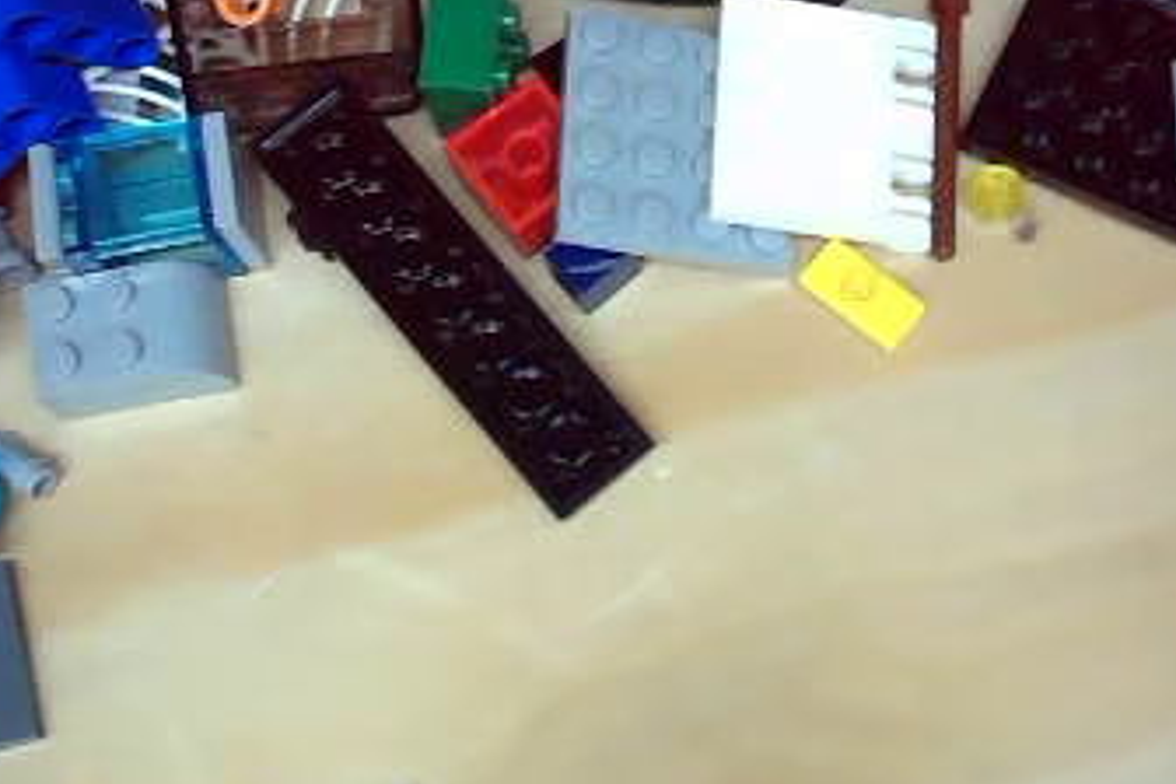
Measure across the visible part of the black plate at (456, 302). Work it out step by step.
Actual span ≈ 2.0 cm
Opposite edges: (402, 335), (495, 256)
Span in the image = √((495 − 402)² + (335 − 256)²) = 122 px
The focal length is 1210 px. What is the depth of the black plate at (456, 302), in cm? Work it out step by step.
Distance = focal length × actual span / span in the image = 1210 × 2.0 / 122 = 19.8 cm
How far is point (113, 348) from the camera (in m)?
0.192
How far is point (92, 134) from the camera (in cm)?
19.9
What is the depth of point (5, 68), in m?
0.187
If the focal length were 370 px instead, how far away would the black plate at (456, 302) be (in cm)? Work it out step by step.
Distance = focal length × actual span / span in the image = 370 × 2.0 / 122 = 6.1 cm
